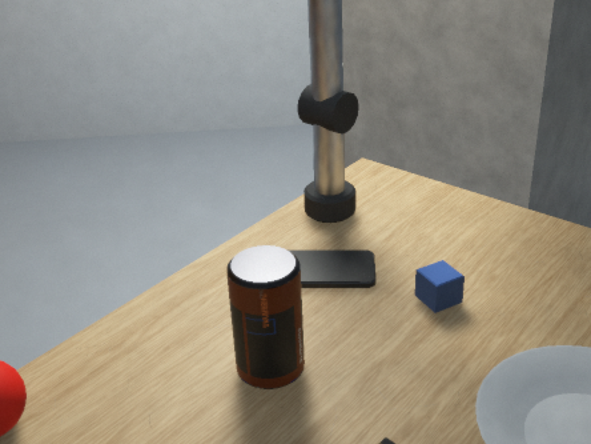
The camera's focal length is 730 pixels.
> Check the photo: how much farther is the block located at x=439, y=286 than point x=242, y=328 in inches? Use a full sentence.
Along the optical axis, the block located at x=439, y=286 is offset behind point x=242, y=328 by 4.0 inches.
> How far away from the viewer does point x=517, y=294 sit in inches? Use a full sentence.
In this image, the depth of point x=517, y=294 is roughly 31.5 inches.
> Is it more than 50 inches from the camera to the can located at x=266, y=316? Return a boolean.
false
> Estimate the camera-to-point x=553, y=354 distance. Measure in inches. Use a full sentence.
Point x=553, y=354 is at a depth of 27.0 inches.
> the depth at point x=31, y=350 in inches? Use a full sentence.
Measured from the camera, point x=31, y=350 is 85.3 inches away.
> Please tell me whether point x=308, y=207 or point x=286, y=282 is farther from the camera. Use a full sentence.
Depth comparison of point x=308, y=207 and point x=286, y=282: the farther is point x=308, y=207.
